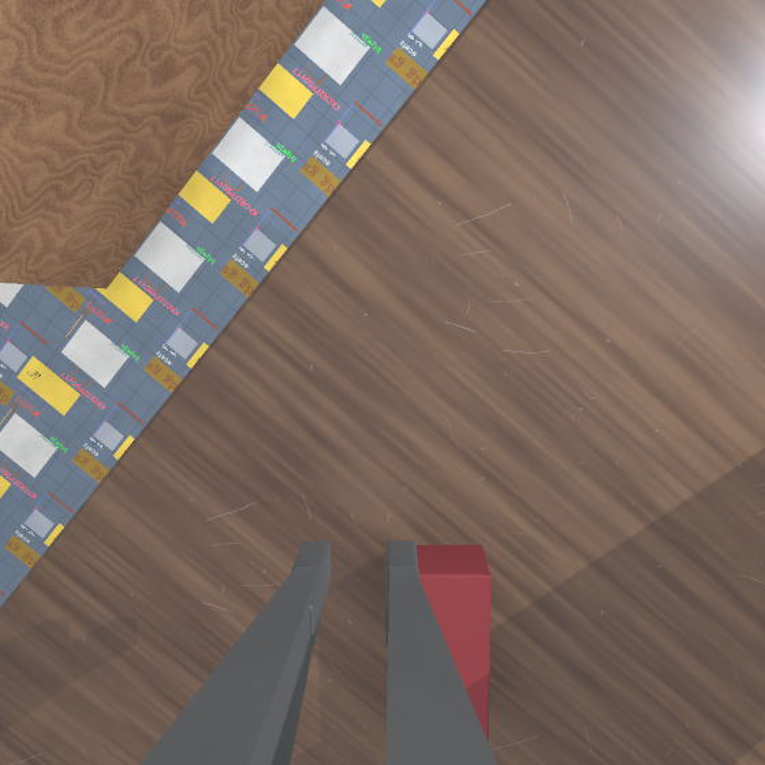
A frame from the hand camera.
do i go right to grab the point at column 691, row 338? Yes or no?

yes

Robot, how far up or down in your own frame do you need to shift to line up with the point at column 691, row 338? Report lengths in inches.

Jog 2.2 in up.

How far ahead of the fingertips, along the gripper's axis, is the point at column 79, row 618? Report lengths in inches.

3.6 in ahead.

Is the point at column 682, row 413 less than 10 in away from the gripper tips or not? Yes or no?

yes

